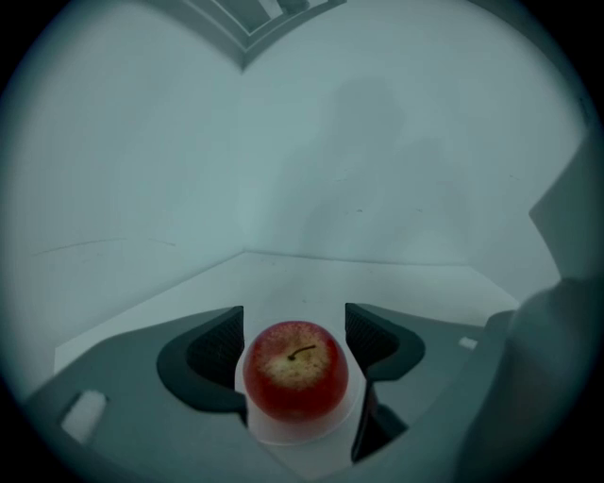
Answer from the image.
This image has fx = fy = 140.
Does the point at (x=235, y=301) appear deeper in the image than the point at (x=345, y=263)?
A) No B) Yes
A)

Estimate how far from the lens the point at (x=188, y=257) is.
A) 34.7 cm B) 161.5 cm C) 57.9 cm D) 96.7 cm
A)

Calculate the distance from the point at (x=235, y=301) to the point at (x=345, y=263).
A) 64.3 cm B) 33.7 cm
B)

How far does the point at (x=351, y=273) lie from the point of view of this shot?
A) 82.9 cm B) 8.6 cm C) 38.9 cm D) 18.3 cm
C)

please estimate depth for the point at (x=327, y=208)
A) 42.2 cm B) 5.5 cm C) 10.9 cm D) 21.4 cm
A)

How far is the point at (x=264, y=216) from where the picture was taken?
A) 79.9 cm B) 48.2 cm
B)

